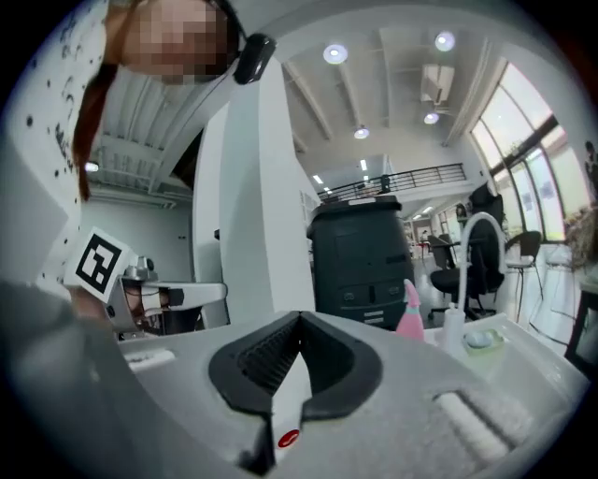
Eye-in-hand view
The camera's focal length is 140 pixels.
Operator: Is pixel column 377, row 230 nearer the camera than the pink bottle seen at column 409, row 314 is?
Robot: No.
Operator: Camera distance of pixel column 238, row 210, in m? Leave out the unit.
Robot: 0.382
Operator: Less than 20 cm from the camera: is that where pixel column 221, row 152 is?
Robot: No.
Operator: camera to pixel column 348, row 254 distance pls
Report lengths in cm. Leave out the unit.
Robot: 67.0
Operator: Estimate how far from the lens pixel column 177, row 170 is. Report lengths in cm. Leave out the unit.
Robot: 181.9
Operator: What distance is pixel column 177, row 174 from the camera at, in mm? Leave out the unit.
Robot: 1875
